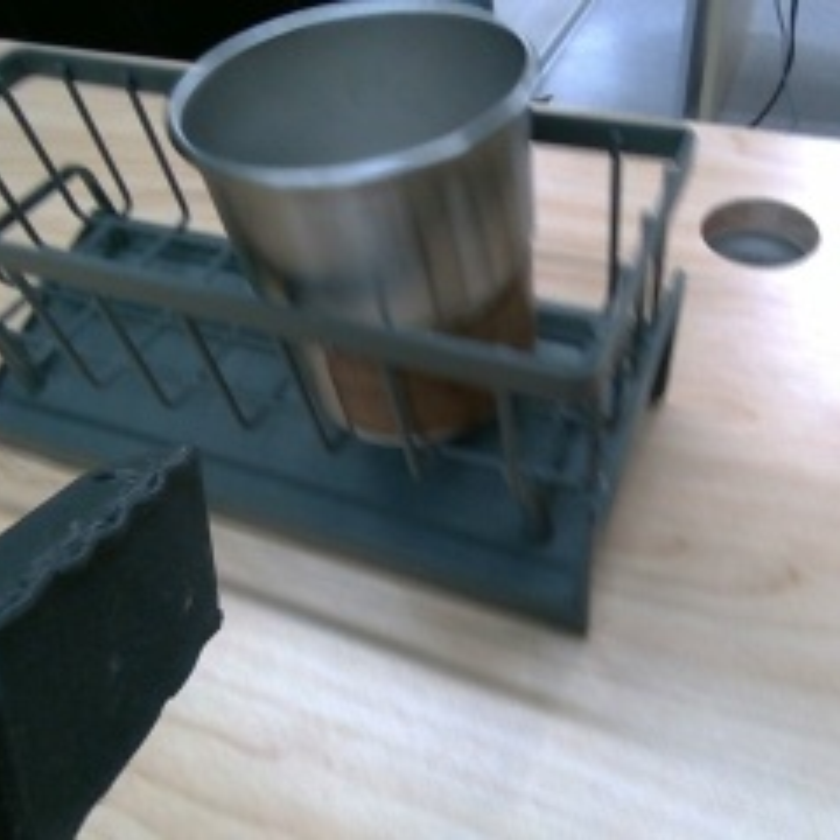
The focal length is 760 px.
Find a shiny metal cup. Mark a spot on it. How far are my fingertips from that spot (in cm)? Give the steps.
Where the fingertips would meet: at (580, 463), depth ≈ 11.2 cm
Shiny metal cup: at (355, 131), depth ≈ 20.0 cm
Forward = object depth - fingertip depth = 20.0 - 11.2 = 8.8 cm
Right of the fingertips ≈ -5.2 cm
Down from the fingertips ≈ -8.3 cm
Straight-line distance = √(forward² + right² + down²) = √(8.8² + (-5.2)² + (-8.3)²) = 13.2 cm
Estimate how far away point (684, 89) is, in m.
1.613
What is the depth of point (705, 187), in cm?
35.0
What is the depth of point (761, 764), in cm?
18.7
